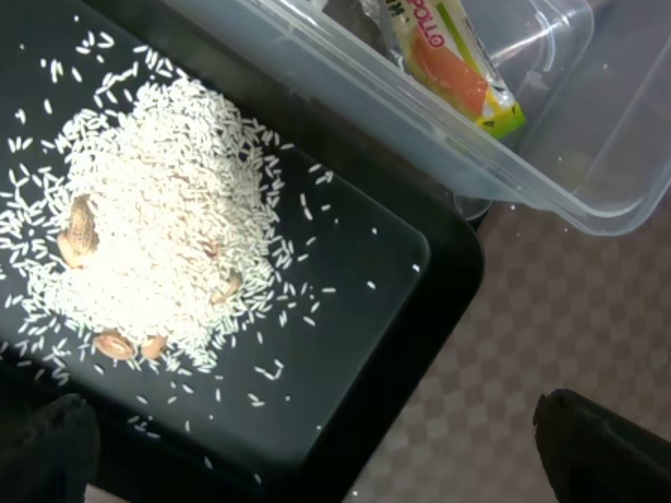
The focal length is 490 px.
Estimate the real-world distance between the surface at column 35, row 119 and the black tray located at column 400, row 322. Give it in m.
0.208
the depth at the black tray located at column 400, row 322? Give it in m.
0.269
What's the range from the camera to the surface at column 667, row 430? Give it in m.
0.323
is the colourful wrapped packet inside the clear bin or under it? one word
inside
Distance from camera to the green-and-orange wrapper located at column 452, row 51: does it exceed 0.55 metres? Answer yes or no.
no
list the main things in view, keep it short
black tray, rice, peanuts, clear plastic bin, colourful wrapper, gripper fingers
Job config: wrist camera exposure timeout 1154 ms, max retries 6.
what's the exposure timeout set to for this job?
1154 ms
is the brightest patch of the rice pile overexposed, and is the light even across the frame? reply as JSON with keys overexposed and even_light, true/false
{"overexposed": true, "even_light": false}
